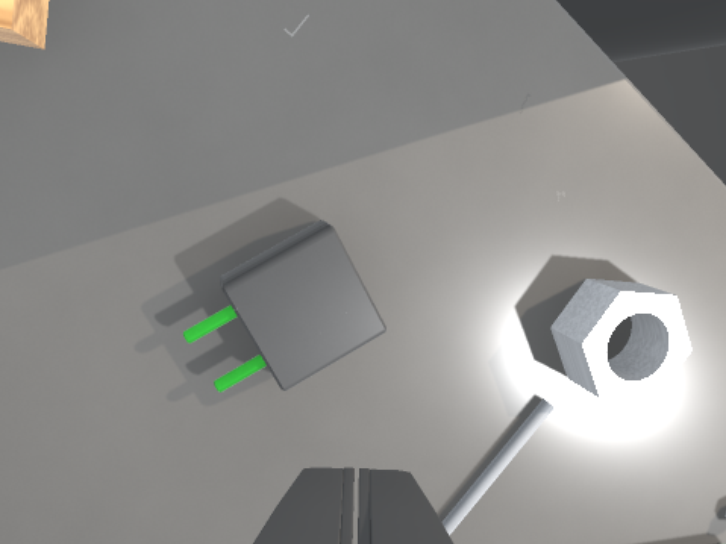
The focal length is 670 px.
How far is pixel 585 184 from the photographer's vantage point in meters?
0.243

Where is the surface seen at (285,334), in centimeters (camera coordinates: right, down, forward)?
(-2.4, 1.9, 20.7)

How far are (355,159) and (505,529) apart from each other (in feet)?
0.504

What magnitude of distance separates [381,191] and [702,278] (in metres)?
0.133

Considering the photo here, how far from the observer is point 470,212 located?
0.233m

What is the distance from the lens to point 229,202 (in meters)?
0.211

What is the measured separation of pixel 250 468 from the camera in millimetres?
231

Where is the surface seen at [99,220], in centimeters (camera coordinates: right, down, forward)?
(-8.0, -1.6, 20.2)

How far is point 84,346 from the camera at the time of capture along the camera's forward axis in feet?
0.682

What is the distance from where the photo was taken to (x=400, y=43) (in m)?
0.215

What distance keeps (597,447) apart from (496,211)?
0.105 m

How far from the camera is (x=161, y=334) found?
0.213m

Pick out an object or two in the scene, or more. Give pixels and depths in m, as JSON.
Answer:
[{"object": "plug", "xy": [296, 308], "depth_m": 0.206}, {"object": "nut", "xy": [643, 349], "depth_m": 0.252}]

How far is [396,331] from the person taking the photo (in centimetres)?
23.5
